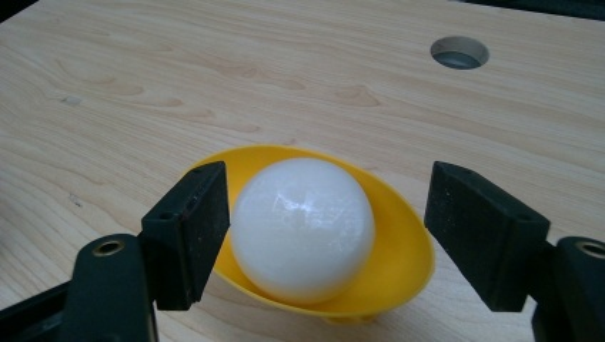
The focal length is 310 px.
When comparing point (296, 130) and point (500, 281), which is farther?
point (296, 130)

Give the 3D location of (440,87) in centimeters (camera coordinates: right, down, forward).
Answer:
(11.6, -7.0, 26.0)

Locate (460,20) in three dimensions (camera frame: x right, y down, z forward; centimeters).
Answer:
(15.9, -15.2, 31.0)

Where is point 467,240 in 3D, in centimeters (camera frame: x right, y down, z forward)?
(4.4, 1.8, 8.2)

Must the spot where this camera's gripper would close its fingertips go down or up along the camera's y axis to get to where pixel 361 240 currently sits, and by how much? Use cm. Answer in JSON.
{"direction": "down", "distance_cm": 2.3}

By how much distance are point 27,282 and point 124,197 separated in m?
0.076

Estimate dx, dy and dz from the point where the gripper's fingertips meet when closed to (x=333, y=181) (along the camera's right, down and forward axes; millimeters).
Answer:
(5, -2, 29)

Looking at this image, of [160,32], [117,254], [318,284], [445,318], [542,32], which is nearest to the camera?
[117,254]

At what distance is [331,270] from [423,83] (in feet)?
0.665

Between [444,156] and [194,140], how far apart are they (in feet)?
0.632

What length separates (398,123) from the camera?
24.2 centimetres

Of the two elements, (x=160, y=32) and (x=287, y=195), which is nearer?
(x=287, y=195)

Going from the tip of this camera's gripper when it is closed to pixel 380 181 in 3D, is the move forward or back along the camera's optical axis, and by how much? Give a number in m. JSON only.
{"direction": "forward", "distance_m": 0.037}

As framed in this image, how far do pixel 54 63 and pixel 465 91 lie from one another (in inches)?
16.59

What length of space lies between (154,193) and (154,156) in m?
0.036

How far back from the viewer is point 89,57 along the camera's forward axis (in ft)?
1.119

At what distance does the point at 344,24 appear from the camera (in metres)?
0.326

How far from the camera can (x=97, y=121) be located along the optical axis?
279 millimetres

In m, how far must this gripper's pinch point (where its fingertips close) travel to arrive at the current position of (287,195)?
0.031

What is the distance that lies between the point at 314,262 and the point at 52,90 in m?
0.343

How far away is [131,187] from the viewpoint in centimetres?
23.3

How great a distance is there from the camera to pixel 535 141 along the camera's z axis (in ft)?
0.720

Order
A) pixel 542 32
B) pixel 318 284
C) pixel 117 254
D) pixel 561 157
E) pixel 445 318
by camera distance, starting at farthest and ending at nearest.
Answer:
1. pixel 542 32
2. pixel 561 157
3. pixel 445 318
4. pixel 318 284
5. pixel 117 254

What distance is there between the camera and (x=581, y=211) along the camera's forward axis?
18.8 centimetres

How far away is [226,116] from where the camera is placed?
0.266 metres

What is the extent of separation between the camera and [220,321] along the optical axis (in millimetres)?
173

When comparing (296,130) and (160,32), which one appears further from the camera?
(160,32)
